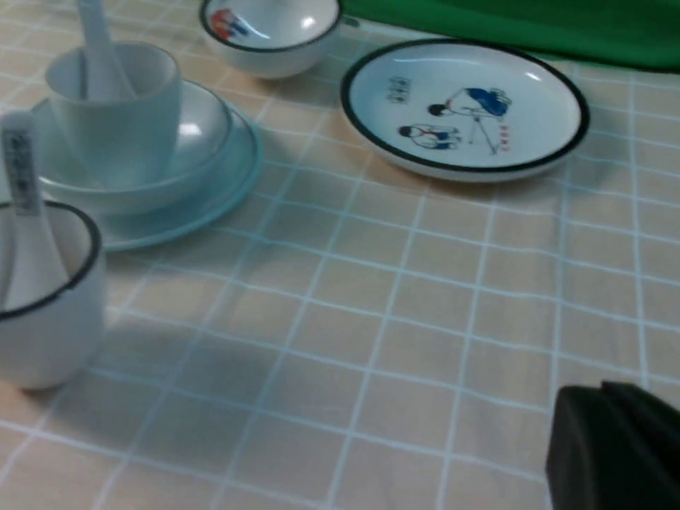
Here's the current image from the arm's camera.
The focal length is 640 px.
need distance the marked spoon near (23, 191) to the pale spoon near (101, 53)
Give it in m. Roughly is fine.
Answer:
0.13 m
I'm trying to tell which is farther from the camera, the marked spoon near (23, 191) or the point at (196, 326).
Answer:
the point at (196, 326)
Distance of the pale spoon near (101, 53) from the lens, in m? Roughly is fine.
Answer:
0.39 m
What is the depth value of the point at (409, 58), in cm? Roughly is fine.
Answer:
55 cm
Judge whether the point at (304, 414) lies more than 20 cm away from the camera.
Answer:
yes
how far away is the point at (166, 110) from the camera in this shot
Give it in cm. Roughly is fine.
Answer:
38 cm
